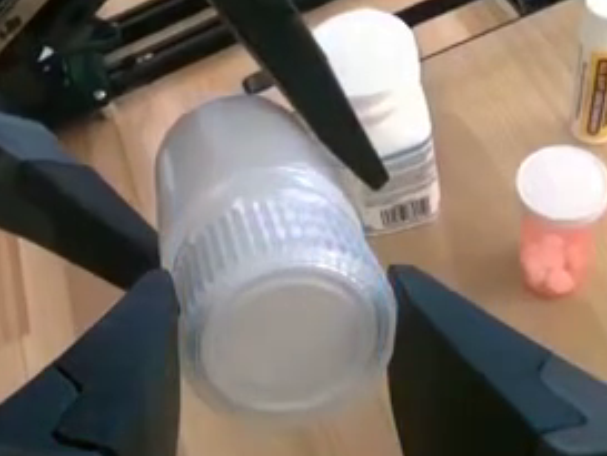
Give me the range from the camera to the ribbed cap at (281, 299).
99 mm
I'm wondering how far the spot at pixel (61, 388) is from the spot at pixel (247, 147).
70 mm
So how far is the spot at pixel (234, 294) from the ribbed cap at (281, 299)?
6 mm
